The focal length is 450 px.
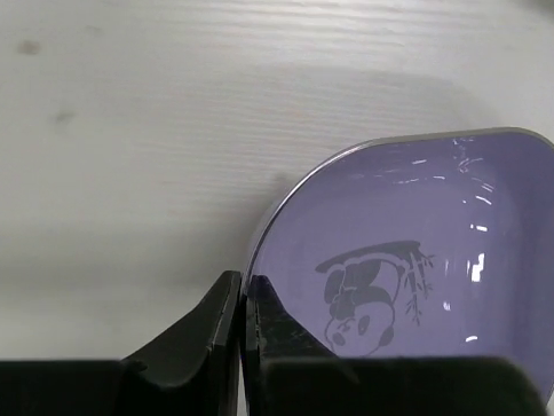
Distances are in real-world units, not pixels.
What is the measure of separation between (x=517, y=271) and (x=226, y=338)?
131 millimetres

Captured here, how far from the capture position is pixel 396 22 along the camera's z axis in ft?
0.621

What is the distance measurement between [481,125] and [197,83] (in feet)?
0.410

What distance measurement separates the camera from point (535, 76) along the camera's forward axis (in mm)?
203

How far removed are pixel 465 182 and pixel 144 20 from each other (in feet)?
0.442

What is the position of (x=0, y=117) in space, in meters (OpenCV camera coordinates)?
(-0.107, -0.035, 0.171)

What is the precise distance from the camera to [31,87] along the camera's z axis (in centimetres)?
17.1

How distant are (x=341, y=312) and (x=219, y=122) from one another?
0.294ft

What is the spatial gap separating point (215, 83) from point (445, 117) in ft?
0.329

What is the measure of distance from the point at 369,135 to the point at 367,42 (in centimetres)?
3.7

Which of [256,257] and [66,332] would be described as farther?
[66,332]

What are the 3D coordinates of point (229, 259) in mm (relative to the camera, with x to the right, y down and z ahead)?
(-21, 23, 194)

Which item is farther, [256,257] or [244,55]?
[244,55]

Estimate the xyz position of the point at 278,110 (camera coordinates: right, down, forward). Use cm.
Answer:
(0.1, -4.0, 18.7)

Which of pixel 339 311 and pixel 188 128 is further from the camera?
pixel 188 128

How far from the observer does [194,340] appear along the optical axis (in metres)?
0.085

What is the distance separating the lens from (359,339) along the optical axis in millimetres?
165

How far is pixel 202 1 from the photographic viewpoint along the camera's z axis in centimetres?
17.6

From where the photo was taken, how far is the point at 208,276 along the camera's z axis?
194 mm

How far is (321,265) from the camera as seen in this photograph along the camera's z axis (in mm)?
156

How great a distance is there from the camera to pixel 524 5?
0.646ft
